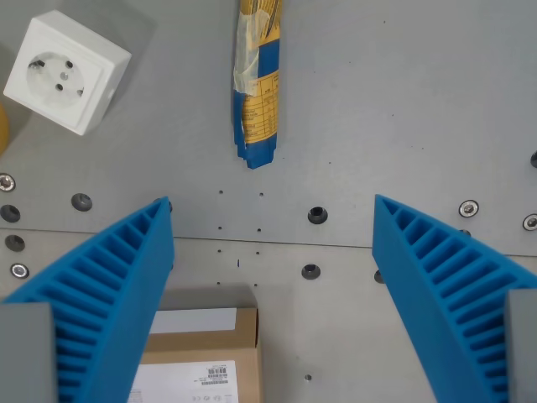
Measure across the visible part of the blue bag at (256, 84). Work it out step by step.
Actual size ≈ 3.5 cm
Opposite edges: (233, 83), (278, 85)
Apparent size = √((278 - 233)² + (85 - 83)²) = 45 px
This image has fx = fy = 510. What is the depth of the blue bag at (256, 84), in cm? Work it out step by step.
Distance from the camera = focal length × actual size / apparent size = 510 × 3.5 / 45 = 39.7 cm
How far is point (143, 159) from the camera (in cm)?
43.4
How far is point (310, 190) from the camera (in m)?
0.448
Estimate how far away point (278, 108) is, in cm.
41.4
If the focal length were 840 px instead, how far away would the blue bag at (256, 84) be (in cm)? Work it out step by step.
Distance from the camera = focal length × actual size / apparent size = 840 × 3.5 / 45 = 65.3 cm
